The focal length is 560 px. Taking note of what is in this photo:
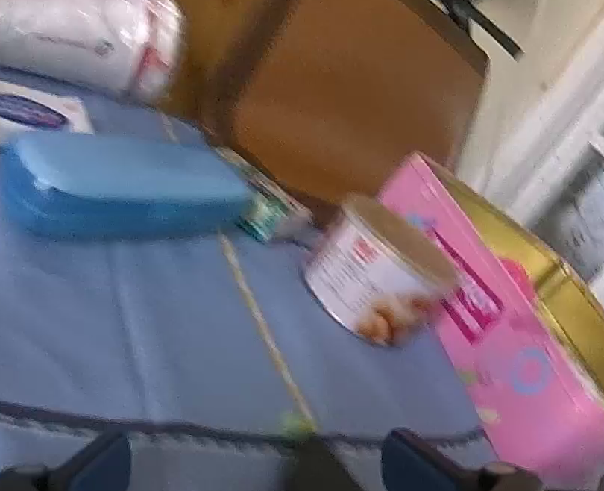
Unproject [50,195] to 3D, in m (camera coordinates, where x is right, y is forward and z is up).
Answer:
(-0.101, 0.208, 0.022)

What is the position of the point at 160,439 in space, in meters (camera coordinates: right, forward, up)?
(-0.047, 0.175, -0.065)

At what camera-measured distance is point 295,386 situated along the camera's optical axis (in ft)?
0.804

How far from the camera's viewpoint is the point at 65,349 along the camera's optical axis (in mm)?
181

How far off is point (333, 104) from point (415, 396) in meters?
0.353

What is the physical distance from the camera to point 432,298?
0.314 metres

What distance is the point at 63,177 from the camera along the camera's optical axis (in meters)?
0.212

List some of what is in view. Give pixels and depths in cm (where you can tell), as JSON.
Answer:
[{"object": "wipes pack", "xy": [6, 112], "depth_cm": 26.9}, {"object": "blue case", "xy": [118, 186], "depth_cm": 23.1}, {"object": "clear plastic bag", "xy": [73, 15]}]

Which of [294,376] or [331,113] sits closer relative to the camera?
[294,376]

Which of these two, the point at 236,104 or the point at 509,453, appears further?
the point at 236,104

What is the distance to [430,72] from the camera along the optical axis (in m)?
0.628

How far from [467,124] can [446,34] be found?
0.459 ft

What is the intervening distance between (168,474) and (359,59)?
49.1 cm

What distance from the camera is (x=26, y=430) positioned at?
0.472 feet

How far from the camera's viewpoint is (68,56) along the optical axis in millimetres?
362

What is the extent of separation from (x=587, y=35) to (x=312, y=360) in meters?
0.761

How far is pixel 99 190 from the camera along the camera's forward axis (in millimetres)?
222

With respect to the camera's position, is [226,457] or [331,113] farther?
[331,113]
